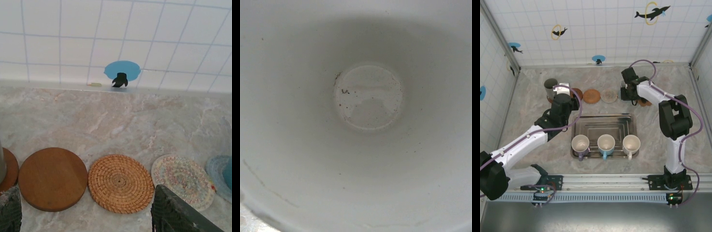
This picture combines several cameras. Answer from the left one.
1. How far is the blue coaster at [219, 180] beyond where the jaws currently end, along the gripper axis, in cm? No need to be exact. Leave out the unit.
22
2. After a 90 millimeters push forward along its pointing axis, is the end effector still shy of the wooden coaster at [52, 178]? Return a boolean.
true
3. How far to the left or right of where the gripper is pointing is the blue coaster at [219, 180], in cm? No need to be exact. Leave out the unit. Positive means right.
23
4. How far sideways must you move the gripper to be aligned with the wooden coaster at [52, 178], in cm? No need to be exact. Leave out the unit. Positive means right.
-5
